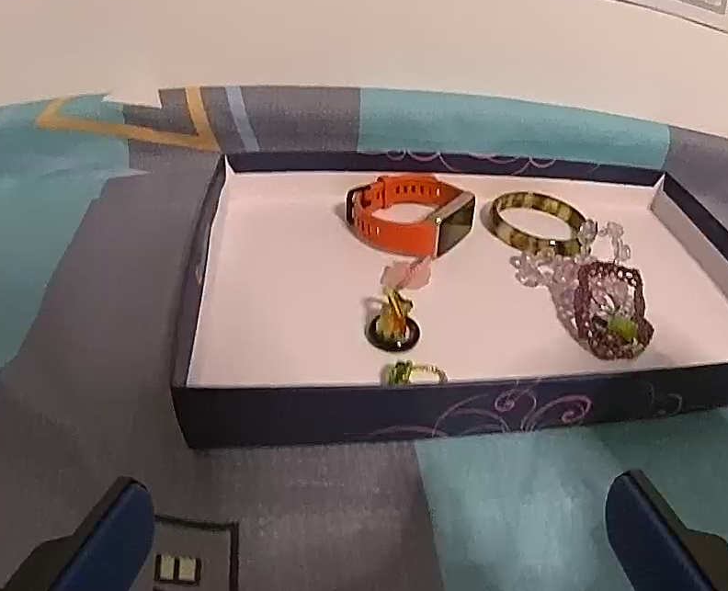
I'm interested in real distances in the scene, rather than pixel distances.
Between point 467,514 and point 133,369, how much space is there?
141 mm

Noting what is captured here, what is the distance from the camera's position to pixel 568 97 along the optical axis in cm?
40.1

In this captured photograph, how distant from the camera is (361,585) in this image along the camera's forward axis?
155mm

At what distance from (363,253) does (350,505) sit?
0.146 metres

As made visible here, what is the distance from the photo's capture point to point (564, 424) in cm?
20.6

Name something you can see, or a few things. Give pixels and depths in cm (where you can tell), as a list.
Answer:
- mottled bangle (535,212)
- orange smartwatch (406,217)
- shallow dark-walled tray (494,413): 19.5 cm
- pink ring (408,277)
- clear bead bracelet (544,270)
- amber ring (394,325)

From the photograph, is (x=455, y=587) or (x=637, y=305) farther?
(x=637, y=305)

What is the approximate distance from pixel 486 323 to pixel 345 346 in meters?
0.067

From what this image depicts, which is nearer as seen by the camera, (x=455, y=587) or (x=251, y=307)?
(x=455, y=587)

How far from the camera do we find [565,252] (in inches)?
11.75

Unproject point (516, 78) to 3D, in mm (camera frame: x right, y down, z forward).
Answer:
(113, -164, 392)

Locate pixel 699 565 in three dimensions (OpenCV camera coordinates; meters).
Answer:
(0.053, 0.042, 0.070)

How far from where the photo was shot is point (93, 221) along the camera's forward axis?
30.2 centimetres

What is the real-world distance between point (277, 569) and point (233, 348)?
10.0 cm

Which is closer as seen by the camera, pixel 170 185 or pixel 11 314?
pixel 11 314

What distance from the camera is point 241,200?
0.325 m

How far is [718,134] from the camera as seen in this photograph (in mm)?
420

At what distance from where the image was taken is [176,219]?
30.7 centimetres
